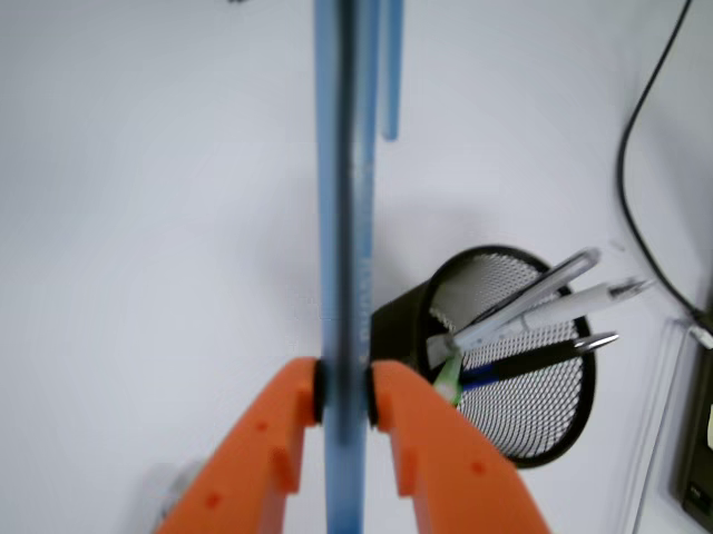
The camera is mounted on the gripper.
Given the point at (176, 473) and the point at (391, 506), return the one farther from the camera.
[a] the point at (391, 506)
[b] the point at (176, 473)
a
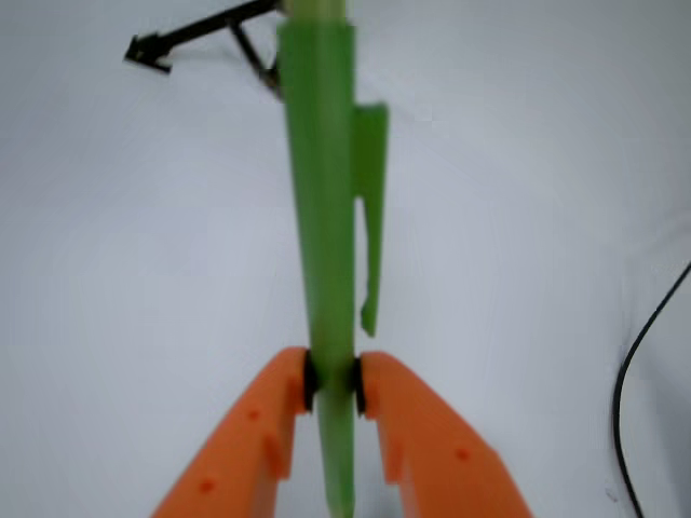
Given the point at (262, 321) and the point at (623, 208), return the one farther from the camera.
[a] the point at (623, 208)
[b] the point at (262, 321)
a
